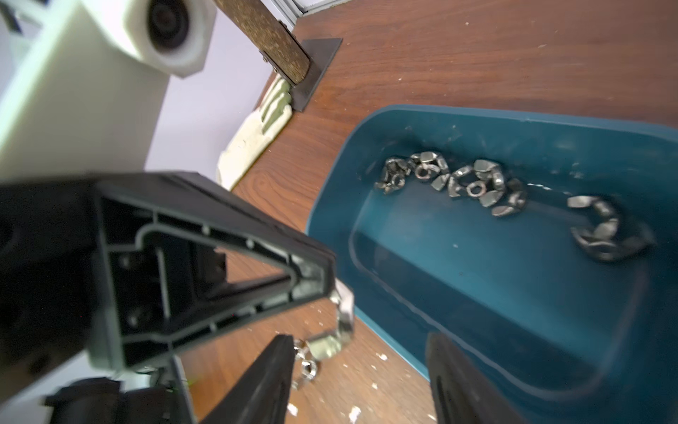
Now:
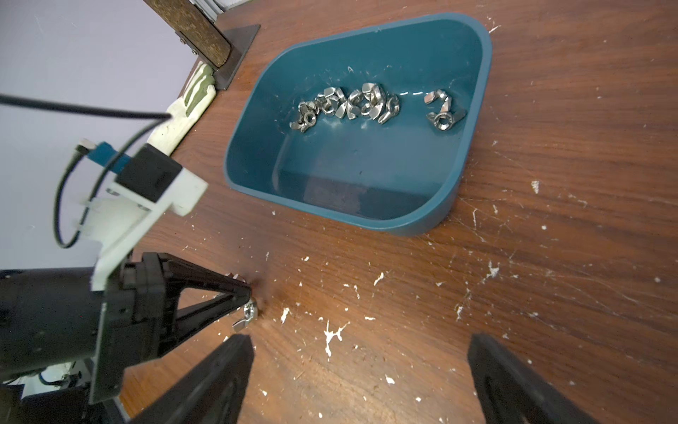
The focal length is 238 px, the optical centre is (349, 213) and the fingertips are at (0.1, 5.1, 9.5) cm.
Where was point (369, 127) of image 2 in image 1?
[477, 216]
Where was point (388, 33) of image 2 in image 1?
[541, 125]
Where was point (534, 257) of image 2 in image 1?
out of view
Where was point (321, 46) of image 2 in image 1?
[433, 112]
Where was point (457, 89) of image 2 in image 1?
[633, 203]
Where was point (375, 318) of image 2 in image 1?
out of view
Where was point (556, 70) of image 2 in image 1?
out of view
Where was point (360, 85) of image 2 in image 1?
[472, 158]
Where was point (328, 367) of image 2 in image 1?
out of view
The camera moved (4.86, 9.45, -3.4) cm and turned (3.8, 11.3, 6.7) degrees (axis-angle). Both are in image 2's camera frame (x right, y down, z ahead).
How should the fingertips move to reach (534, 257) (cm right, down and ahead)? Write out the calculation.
In image 1: out of view, so can't triangulate
Estimated depth ≈ 16.5 cm
Right of the camera ≈ 12.8 cm
Down from the camera ≈ 2.8 cm
From the fingertips = (right, down, depth) − fingertips = (12.8, 2.8, 16.5) − (0.1, 5.1, 9.5) = (12.7, -2.3, 7.0) cm
Would closing now pinch that exact spot? no
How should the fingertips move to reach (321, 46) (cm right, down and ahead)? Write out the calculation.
In image 1: (433, 112)
Lens distortion: small
Without the rotation = (433, 112) rotated by (-3.8, -11.3, -6.7) degrees = (371, 128)
Disparity in y = 128 − 46 = 82 px
Pixels from centre = 128 − 213 = -85 px
Depth = (focal length × move down − pixels from centre × move ahead) ÷ disparity = (238 × 9.45 − (-85) × (-3.4)) ÷ 82 = (2249.1 − 289) ÷ 82 = 1960.1 ÷ 82 = 23.9 cm
Right of the camera ≈ -2.8 cm
Down from the camera ≈ -15.7 cm
From the fingertips = (right, down, depth) − fingertips = (-2.8, -15.7, 23.9) − (0.1, 5.1, 9.5) = (-2.9, -20.8, 14.4) cm
Would closing now pinch that exact spot? no
